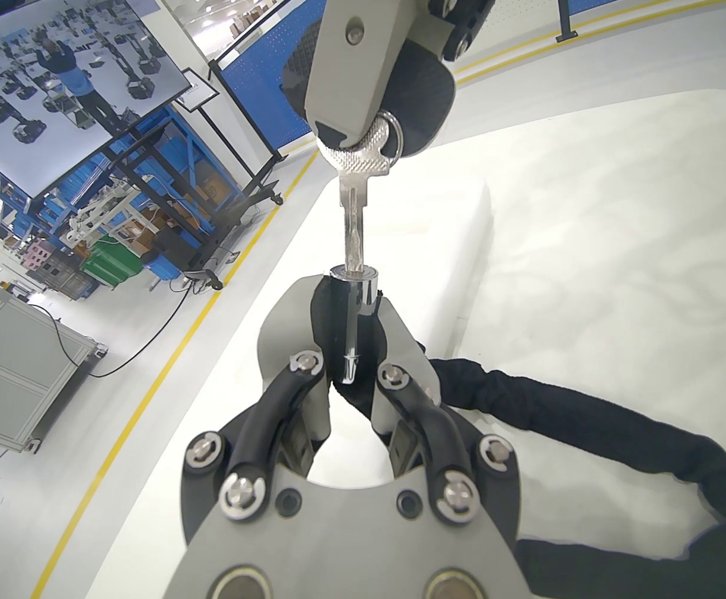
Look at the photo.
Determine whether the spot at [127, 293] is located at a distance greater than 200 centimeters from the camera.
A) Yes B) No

A)

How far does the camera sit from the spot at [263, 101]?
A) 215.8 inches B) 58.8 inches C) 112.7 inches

C)

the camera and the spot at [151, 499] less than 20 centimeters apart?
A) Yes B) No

B)

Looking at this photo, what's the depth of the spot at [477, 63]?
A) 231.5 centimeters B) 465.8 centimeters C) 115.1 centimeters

A)

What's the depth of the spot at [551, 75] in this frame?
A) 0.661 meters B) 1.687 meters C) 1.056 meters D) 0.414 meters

B)

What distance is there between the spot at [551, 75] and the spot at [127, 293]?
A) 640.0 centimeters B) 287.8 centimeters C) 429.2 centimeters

C)

